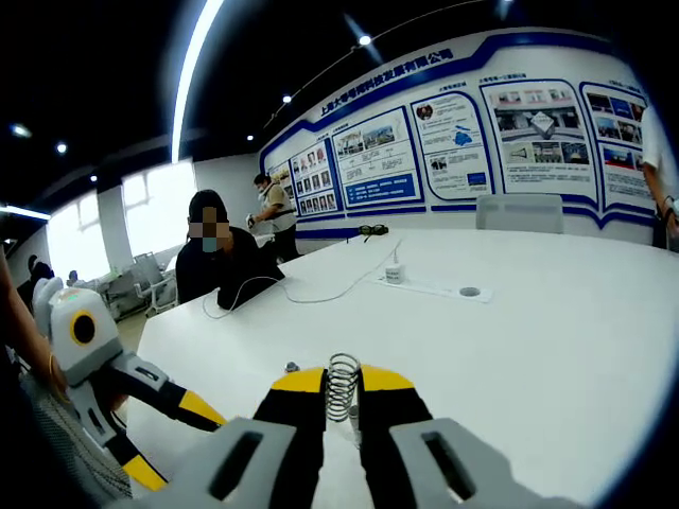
Give me the depth of pixel (458, 92). Use m.
1.40 m.
Is it the case that pixel (254, 161) is closer to the camera than pixel (417, 243)? Return a boolean.
false
In terms of distance to the camera, which is greater: pixel (499, 191) or pixel (171, 169)?
Pixel (171, 169) lies farther out.
